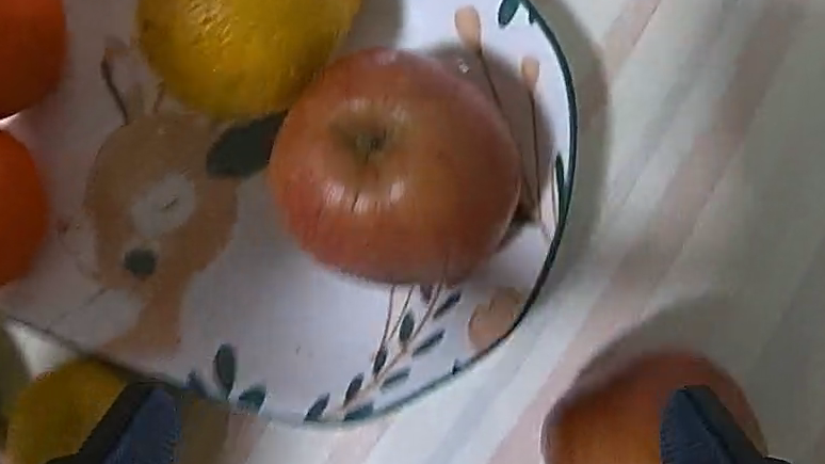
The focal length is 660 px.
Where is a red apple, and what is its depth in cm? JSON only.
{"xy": [394, 163], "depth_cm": 14.5}
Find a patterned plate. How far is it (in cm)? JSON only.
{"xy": [314, 361], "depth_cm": 19.7}
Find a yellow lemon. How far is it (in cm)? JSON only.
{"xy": [245, 11], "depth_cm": 16.0}
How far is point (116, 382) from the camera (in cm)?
18.8
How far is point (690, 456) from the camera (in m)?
0.100
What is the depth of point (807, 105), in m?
0.200
